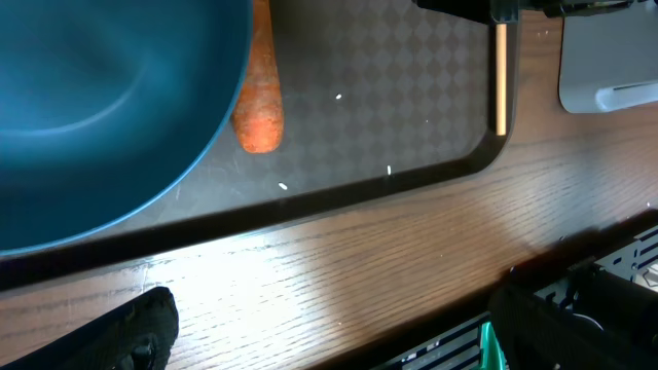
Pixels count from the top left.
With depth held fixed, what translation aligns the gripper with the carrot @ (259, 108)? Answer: 0.038m to the left, 0.032m up
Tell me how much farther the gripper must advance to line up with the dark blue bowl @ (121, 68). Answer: 0.109m
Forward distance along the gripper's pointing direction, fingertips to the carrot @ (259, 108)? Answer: 0.105m
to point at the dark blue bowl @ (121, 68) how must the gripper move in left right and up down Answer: 0.108m to the left, 0.052m up
